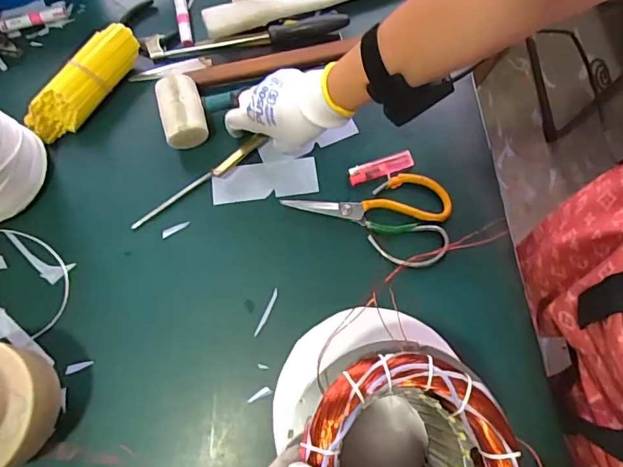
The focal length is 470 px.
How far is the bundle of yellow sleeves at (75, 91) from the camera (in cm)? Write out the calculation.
Opposite edges: (131, 29), (33, 133)
True size ≈ 16.6 cm
Size in the image = √((131 - 33)² + (133 - 29)²) = 143 px
Distance = focal length · true size / size in the image = 470 · 16.6 / 143 = 54.6 cm
